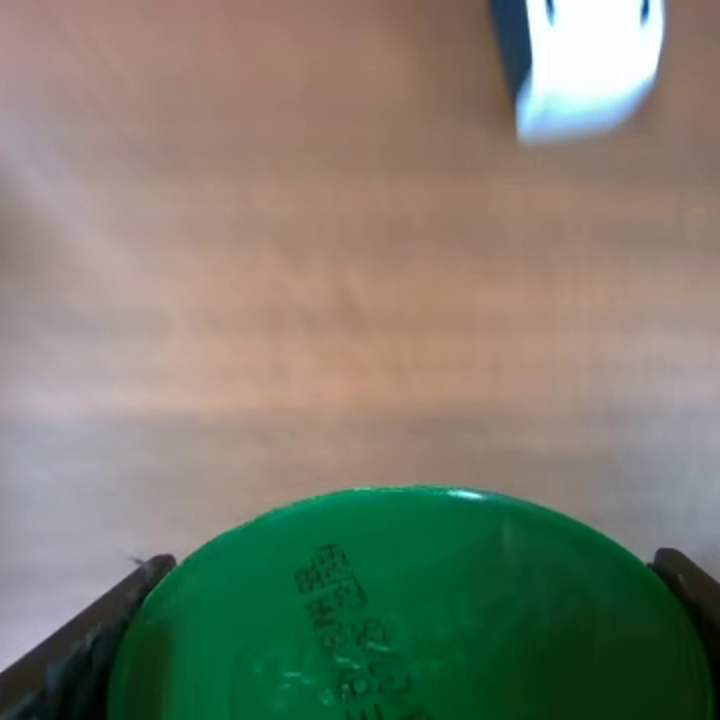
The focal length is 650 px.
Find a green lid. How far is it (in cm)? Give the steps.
Position in the image: (411, 603)
Edge pixels: (145, 604), (679, 604)
Size in the image = 679 - 145 = 534 px
Actual size ≈ 6.3 cm
Depth = focal length × actual size / size in the image = 650 × 6.3 / 534 = 7.7 cm
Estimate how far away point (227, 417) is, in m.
0.36
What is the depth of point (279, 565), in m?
0.08
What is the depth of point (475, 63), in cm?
41.6
